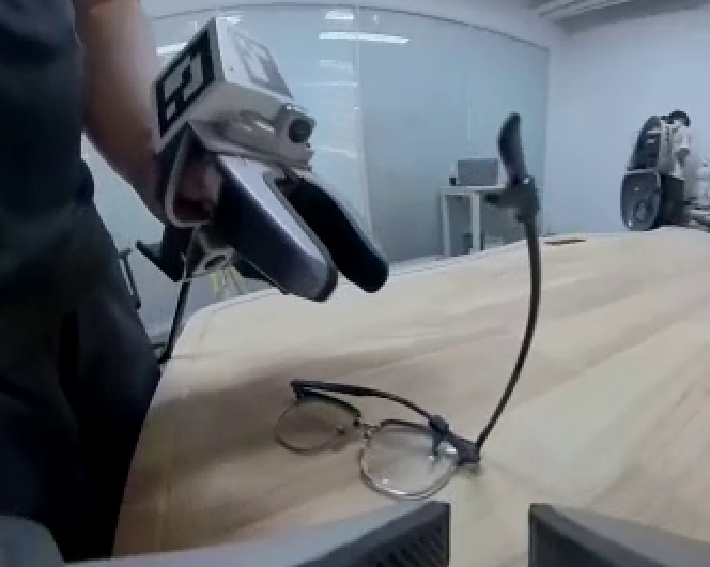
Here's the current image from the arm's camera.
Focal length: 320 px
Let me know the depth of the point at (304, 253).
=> roughly 164 millimeters
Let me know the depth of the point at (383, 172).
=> roughly 3086 millimeters
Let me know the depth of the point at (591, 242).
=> roughly 579 millimeters
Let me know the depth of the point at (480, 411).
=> roughly 184 millimeters
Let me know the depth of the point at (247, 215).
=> roughly 179 millimeters
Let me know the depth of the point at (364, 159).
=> roughly 3010 millimeters
